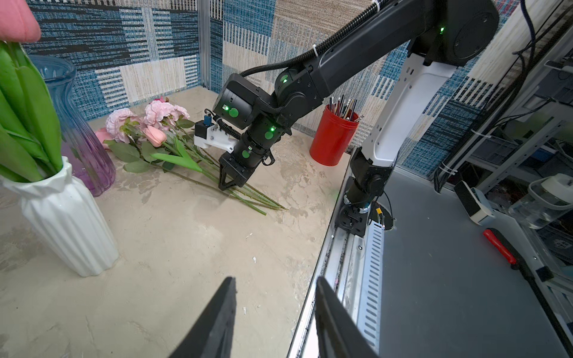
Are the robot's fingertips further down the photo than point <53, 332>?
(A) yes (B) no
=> B
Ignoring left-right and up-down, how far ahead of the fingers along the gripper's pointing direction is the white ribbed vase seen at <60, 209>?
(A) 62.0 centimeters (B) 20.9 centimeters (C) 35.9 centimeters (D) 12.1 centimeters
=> D
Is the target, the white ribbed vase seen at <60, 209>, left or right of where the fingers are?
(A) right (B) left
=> B
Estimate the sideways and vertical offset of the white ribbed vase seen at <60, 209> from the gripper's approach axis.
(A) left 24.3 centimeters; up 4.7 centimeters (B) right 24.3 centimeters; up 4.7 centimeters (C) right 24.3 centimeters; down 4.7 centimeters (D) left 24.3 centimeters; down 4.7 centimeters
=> D
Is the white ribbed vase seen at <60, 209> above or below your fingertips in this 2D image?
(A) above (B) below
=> A
